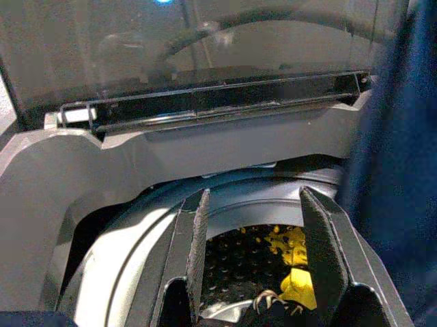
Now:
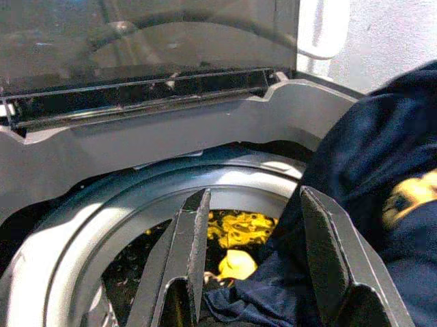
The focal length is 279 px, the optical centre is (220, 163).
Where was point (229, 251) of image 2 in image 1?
[293, 269]
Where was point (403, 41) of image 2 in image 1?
out of view
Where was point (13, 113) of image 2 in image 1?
[94, 117]
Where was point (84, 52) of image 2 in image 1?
[162, 56]
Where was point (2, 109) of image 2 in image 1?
[85, 113]
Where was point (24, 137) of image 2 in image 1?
[102, 141]
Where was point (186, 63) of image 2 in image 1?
[266, 66]
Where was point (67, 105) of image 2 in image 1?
[143, 110]
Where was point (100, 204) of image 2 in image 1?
[166, 209]
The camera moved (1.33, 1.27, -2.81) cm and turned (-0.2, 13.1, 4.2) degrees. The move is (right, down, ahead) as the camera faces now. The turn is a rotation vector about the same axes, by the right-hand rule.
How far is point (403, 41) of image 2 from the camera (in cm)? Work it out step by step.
In image 1: out of view, so can't triangulate
Estimated depth ≈ 58.6 cm
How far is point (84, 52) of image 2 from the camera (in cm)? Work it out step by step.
In image 1: (162, 56)
Lens distortion: small
With the camera's turn undone = (162, 56) rotated by (0.2, -13.1, -4.2) degrees = (82, 53)
Parallax in x = 82 - 84 = -2 px, too small to triangulate
Estimated depth ≈ 27.9 cm
